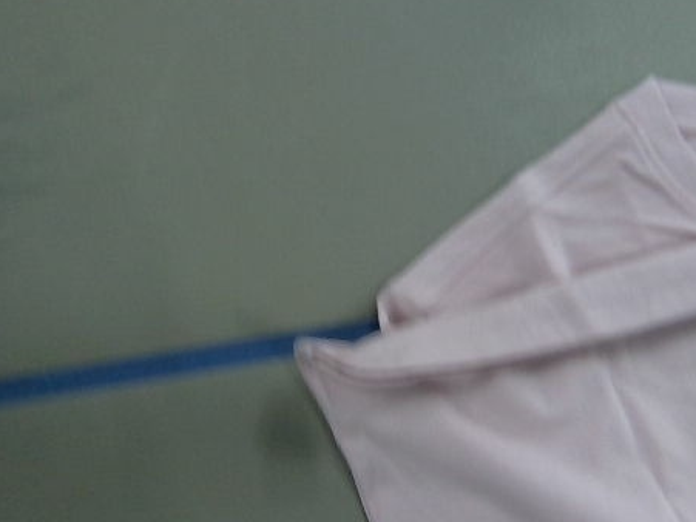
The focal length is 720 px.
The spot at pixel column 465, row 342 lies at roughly 272 millimetres from the camera.
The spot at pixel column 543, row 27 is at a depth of 313 millimetres.
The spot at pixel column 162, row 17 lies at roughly 307 millimetres from the camera.
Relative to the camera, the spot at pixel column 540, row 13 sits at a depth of 315 millimetres.
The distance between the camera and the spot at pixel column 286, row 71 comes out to 302 millimetres.
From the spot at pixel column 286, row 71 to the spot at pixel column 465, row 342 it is 134 millimetres.
